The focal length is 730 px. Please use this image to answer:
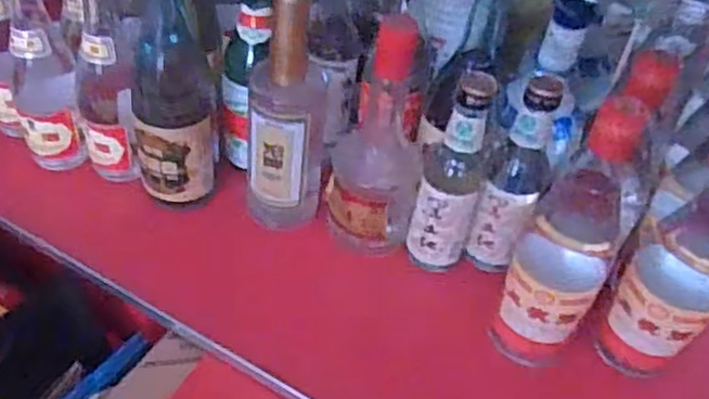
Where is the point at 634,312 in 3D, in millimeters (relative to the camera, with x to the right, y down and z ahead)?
(223, 91, 624)

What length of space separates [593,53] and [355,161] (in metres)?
0.281

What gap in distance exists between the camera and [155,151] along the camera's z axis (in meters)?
0.698

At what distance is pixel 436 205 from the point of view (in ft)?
2.223

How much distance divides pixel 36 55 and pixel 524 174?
1.576ft

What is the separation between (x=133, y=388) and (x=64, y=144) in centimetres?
28.2

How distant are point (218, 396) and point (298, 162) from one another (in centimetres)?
22.6

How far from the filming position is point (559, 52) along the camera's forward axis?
26.81 inches

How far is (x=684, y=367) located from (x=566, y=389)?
10.0cm

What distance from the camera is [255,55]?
705 millimetres

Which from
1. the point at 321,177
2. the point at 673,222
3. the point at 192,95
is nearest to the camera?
the point at 673,222

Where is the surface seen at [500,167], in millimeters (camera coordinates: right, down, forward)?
(128, -29, 680)

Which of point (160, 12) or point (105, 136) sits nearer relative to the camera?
point (160, 12)

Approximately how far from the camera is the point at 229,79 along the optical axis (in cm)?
73.8

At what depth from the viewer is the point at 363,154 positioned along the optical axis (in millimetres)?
696

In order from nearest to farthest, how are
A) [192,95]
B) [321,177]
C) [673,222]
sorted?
1. [673,222]
2. [192,95]
3. [321,177]

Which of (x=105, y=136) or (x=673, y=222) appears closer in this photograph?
(x=673, y=222)

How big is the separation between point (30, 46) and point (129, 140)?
0.133 metres

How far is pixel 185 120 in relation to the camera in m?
0.683

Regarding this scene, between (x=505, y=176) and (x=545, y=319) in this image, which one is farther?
(x=505, y=176)

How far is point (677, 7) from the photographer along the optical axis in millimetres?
620

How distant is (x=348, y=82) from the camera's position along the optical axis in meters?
0.748

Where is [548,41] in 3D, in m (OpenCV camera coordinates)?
(0.170, -0.142, 0.683)
